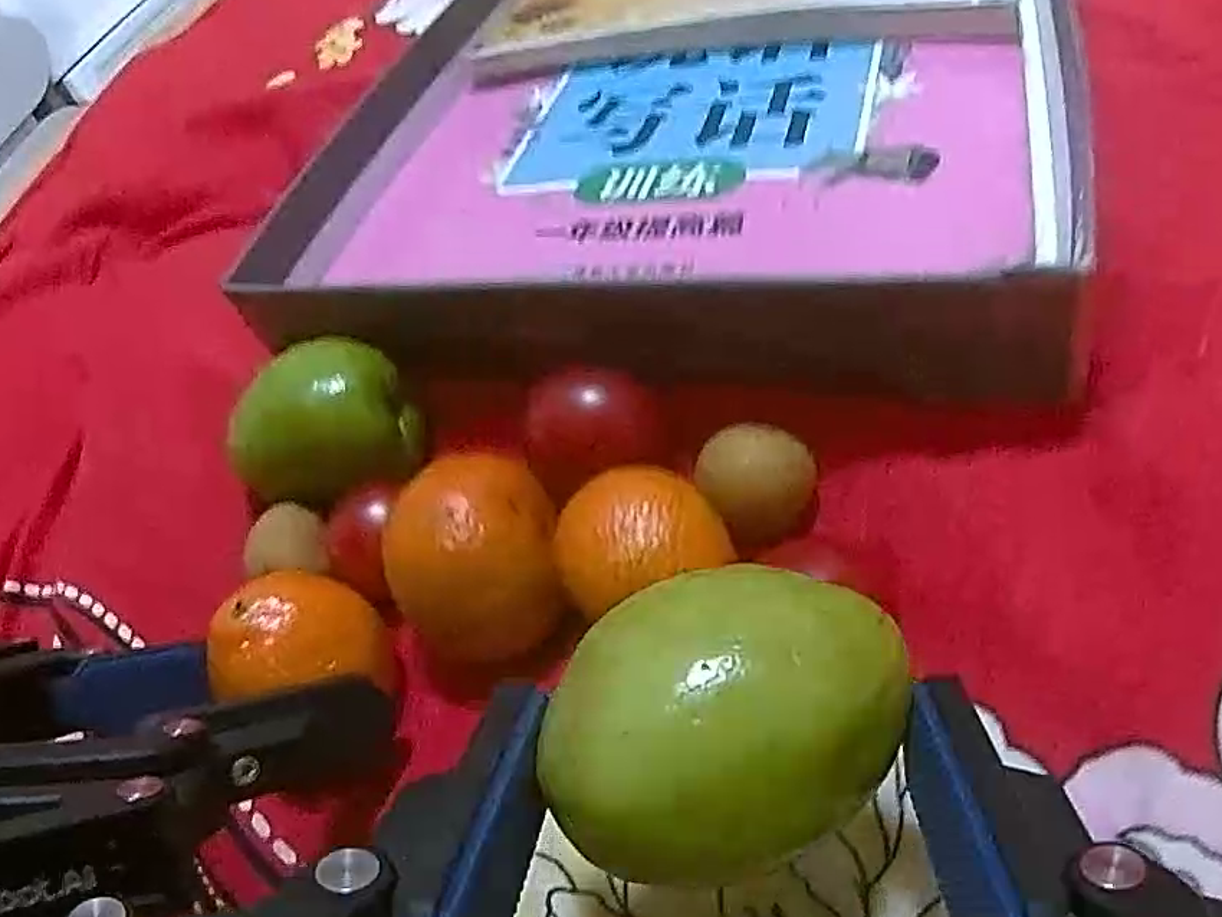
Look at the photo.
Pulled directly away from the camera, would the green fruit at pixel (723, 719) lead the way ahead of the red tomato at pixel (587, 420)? no
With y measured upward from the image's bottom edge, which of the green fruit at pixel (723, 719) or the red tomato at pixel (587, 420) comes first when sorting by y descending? the red tomato
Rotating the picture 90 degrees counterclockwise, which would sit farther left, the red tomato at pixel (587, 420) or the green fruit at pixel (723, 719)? the red tomato
